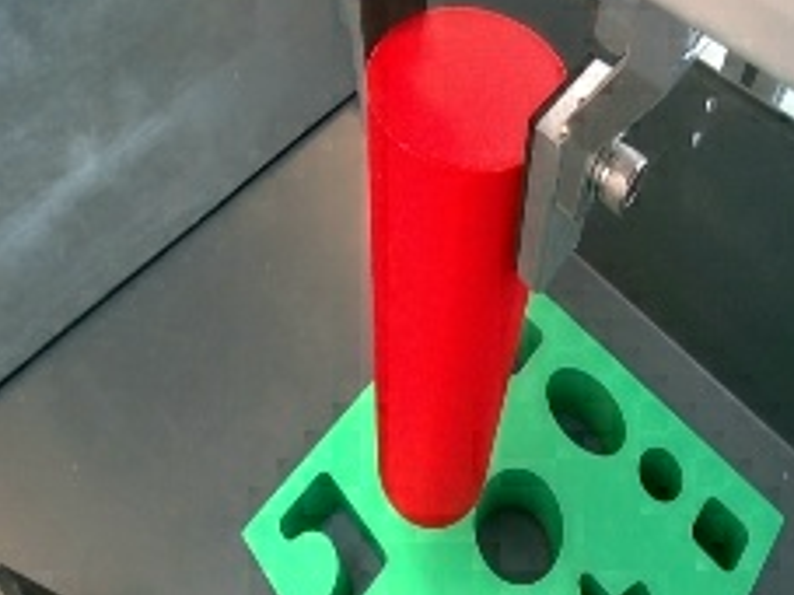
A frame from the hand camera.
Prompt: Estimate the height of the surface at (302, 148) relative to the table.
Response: 0.0 centimetres.

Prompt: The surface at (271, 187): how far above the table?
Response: 0.0 centimetres.

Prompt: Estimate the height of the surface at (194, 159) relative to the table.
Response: 3.1 centimetres.

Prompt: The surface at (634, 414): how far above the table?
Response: 4.9 centimetres.

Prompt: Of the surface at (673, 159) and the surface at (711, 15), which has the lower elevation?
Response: The surface at (673, 159).

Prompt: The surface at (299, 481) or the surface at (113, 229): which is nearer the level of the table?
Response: The surface at (113, 229).

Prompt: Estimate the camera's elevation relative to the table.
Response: 37.7 centimetres.

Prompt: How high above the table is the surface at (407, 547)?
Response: 4.9 centimetres.

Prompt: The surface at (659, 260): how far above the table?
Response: 4.5 centimetres.

